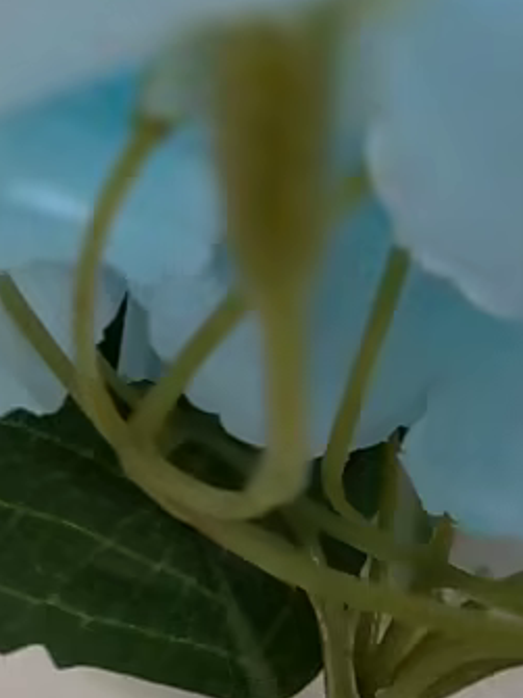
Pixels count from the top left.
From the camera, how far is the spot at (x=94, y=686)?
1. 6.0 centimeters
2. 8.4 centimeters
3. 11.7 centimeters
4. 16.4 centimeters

3

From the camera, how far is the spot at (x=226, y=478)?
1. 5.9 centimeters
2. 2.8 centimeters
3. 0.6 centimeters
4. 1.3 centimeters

1

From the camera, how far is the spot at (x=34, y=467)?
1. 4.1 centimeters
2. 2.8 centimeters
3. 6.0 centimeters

3

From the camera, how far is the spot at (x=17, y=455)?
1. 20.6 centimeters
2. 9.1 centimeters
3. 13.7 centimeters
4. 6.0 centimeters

4

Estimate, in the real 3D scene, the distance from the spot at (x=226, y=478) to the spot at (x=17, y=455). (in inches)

0.6 inches

